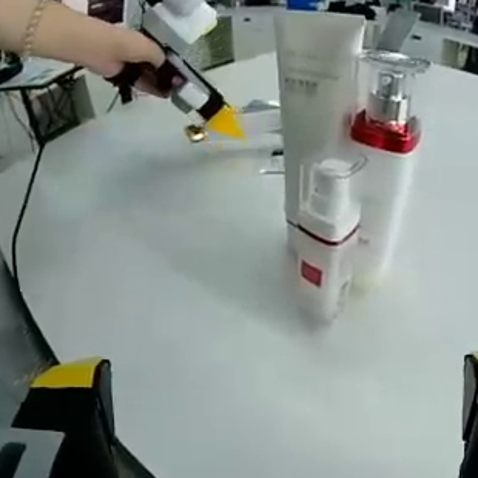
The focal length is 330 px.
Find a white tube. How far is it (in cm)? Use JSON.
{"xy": [319, 43], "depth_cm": 16.7}
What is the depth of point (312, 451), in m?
0.152
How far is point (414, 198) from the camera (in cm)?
33.6
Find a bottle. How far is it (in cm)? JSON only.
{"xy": [327, 225], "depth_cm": 16.5}
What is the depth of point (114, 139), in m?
0.480
